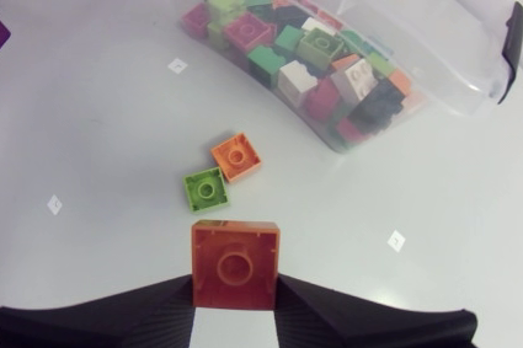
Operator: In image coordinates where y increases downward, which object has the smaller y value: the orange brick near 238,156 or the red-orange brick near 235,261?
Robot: The orange brick.
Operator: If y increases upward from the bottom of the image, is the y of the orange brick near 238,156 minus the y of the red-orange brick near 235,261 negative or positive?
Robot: Positive.
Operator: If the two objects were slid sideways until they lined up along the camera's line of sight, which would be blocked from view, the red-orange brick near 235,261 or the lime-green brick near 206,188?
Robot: The lime-green brick.
